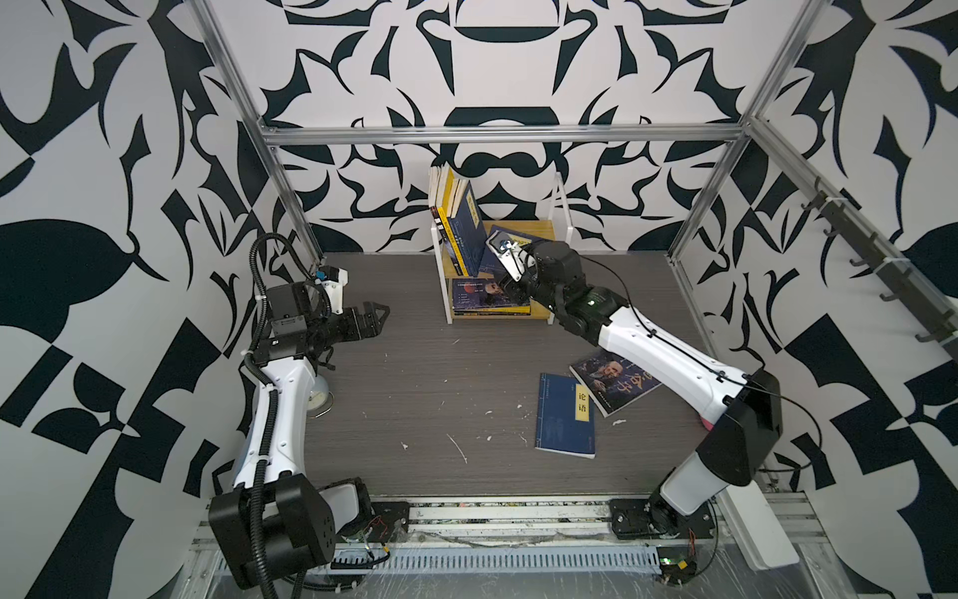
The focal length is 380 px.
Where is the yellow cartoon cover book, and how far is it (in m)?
(450, 229), 0.793 m
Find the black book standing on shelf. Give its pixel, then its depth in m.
(437, 219), 0.772 m
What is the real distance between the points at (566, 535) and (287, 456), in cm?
57.5
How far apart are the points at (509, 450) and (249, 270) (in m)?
0.63
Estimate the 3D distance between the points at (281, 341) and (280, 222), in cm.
65.2
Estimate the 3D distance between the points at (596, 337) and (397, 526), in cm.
54.5
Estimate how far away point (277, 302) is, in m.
0.60
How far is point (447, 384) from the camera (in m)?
0.95
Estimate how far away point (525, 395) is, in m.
0.93
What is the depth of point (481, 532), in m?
0.75
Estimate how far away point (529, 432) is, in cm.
87.7
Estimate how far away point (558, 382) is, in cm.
93.7
